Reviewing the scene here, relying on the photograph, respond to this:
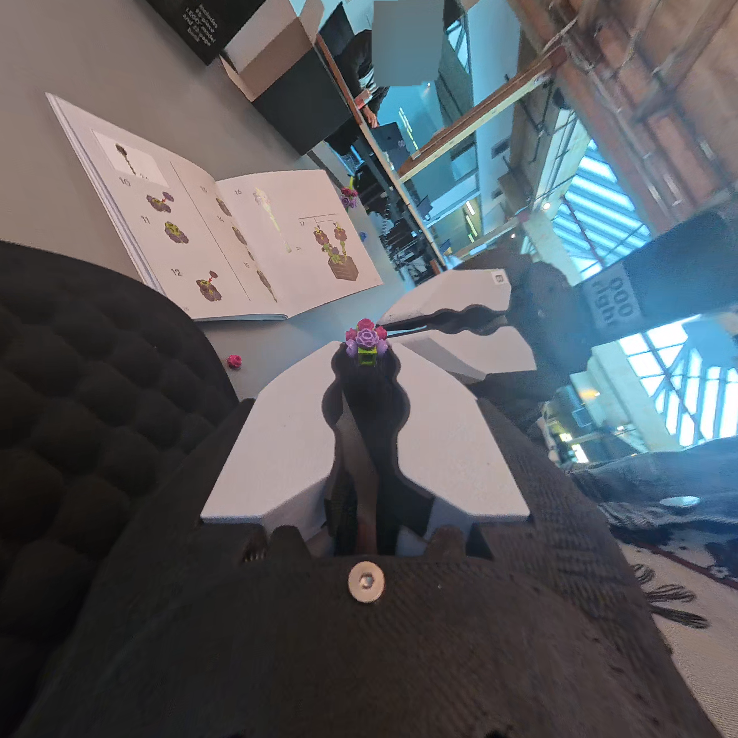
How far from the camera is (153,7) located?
0.280 meters

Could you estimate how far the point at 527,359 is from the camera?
0.566 feet

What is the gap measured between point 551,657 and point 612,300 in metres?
0.206

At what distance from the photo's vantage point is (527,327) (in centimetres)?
18.7

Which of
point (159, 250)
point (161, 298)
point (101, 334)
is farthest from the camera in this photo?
point (159, 250)

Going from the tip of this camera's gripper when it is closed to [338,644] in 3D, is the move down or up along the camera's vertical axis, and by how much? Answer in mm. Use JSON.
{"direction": "down", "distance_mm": 48}

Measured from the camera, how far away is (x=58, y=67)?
15.7 centimetres

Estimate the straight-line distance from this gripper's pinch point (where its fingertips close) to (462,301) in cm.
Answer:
5.8

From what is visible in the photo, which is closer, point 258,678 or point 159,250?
point 258,678

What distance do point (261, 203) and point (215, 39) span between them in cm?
22.6

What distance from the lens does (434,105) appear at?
4980 millimetres

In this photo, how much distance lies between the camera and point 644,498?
212 mm

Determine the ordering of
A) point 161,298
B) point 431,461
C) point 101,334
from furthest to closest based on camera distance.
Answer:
point 161,298, point 101,334, point 431,461

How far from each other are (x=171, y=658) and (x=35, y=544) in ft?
0.179

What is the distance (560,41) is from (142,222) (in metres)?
5.606

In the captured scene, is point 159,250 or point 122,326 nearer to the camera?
point 122,326

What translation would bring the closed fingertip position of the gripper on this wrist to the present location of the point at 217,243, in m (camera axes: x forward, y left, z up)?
(0.051, 0.095, 0.070)

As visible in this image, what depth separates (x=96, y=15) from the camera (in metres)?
0.204

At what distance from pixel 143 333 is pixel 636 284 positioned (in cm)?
24.0

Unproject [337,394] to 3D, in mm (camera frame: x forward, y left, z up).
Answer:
(101, 10, -8)

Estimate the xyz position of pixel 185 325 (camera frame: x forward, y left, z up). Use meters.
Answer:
(0.131, 0.078, 0.018)

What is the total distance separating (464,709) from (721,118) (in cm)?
477.0

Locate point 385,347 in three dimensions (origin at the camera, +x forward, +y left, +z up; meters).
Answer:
(0.134, -0.007, 0.009)

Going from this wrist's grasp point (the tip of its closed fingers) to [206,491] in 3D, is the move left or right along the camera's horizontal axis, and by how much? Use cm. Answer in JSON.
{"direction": "left", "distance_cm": 3.5}

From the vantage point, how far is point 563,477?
0.231ft

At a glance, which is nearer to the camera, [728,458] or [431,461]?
[431,461]

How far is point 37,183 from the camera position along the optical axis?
4.85 inches
